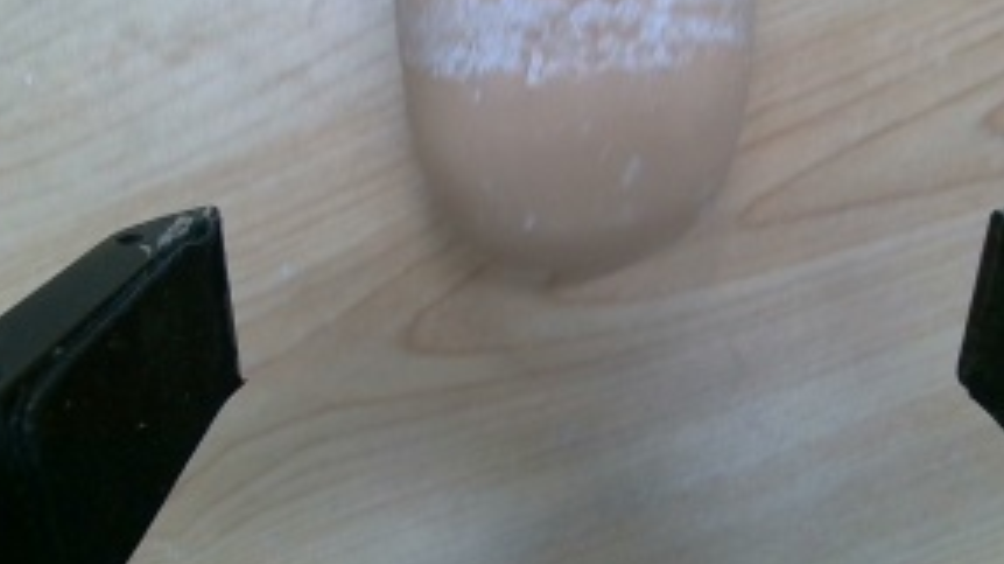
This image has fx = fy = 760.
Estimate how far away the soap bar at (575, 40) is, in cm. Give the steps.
Actual size ≈ 5.4 cm
Edges: (400, 40), (750, 40)
Size in the image = 750 − 400 = 350 px
Depth = focal length × actual size ÷ size in the image = 760 × 5.4 ÷ 350 = 11.7 cm
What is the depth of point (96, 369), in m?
0.065
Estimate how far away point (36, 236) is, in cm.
14.0
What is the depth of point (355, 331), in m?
0.143
